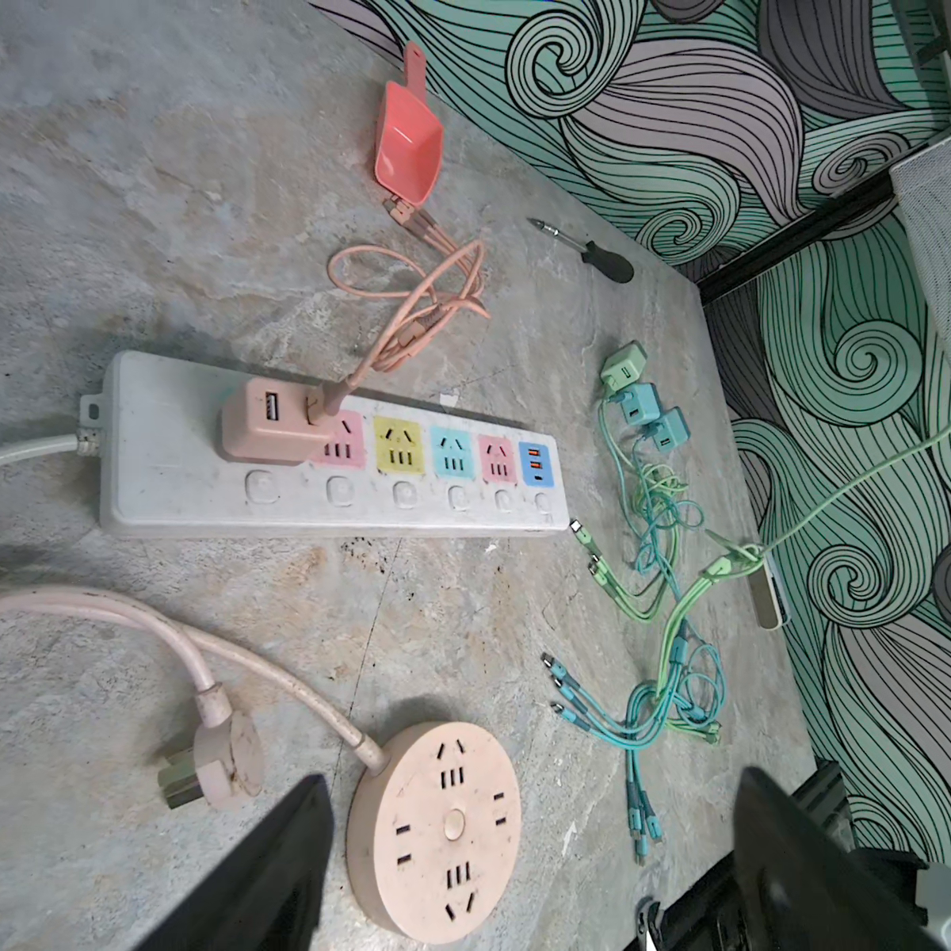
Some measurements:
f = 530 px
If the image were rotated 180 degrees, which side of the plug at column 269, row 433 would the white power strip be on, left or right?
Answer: Left
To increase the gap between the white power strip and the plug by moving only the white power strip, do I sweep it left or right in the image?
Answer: Right
